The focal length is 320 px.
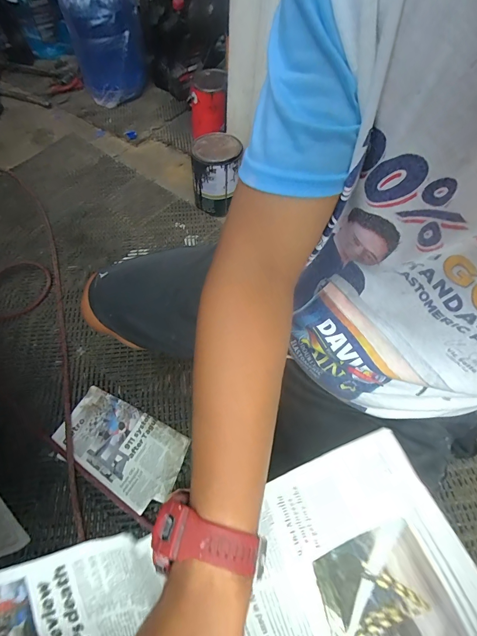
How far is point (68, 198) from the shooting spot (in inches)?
41.38

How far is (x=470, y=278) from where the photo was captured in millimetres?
240

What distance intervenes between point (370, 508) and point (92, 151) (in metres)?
1.426

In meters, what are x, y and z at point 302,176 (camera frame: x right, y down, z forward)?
(0.045, -0.101, 0.223)

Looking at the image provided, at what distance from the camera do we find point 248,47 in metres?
0.751

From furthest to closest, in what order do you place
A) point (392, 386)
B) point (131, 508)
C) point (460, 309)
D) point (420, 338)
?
point (131, 508) → point (392, 386) → point (420, 338) → point (460, 309)

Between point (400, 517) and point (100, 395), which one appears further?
point (100, 395)

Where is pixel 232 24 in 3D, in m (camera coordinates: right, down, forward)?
(-0.016, -0.697, 0.723)

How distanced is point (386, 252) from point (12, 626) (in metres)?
0.472

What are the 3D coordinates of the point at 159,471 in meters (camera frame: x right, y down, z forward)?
(-0.177, 0.335, 0.701)

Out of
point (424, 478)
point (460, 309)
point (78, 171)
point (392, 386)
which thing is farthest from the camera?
point (78, 171)

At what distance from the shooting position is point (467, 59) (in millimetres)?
161

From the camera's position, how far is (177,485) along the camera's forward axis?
0.691 m

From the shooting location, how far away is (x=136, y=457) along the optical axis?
0.712 m

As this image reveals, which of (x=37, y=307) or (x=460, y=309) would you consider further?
(x=37, y=307)

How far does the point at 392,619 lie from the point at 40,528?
25.88 inches

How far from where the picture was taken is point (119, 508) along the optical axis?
0.664 m

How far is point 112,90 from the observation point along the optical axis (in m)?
1.271

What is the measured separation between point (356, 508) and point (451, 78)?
352mm

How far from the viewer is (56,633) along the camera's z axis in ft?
0.960

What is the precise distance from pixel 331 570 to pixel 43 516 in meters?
0.624

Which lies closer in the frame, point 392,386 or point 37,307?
point 392,386

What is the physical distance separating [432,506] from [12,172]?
1490 millimetres
